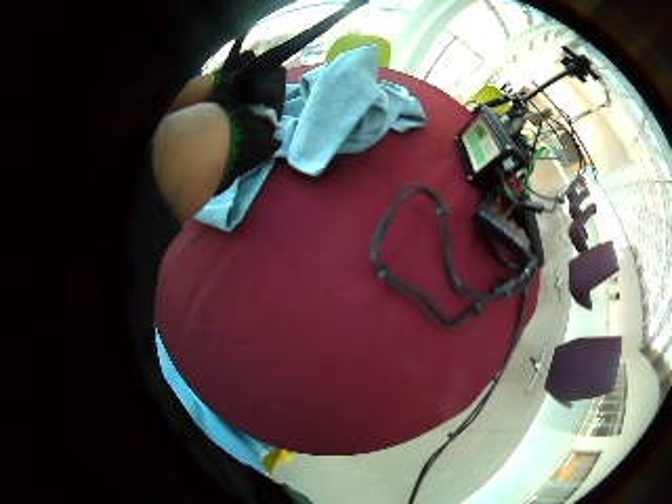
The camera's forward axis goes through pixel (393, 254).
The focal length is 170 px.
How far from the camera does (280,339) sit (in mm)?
131

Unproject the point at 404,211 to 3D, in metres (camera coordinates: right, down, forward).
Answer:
(0.013, -0.053, 0.207)

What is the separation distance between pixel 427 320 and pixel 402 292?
0.045 m

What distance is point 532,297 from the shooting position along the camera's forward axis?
267 mm

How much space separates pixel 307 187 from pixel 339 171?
0.149 feet

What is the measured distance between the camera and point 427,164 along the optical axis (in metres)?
0.245

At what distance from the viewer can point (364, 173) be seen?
20.4 centimetres

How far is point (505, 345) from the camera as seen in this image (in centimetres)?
22.6

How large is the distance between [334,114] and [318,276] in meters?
0.177

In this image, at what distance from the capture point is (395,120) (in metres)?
0.242

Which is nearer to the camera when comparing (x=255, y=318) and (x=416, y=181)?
(x=255, y=318)

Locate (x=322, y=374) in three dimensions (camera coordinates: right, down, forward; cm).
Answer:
(-7.3, 12.3, 13.6)

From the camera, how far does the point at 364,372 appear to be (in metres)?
0.152

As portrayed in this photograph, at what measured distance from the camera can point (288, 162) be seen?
0.568ft

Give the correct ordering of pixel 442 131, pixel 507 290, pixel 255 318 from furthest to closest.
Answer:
pixel 442 131 > pixel 507 290 > pixel 255 318

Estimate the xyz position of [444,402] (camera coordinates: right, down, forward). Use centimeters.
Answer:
(6.9, 20.3, 17.1)

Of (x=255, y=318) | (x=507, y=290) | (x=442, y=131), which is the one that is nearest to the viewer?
(x=255, y=318)

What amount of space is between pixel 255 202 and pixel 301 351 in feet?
0.558

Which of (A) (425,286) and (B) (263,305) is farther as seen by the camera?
(A) (425,286)

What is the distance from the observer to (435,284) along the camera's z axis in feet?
0.654

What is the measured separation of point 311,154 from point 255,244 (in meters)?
0.118

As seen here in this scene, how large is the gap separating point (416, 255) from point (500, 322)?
18.6 cm
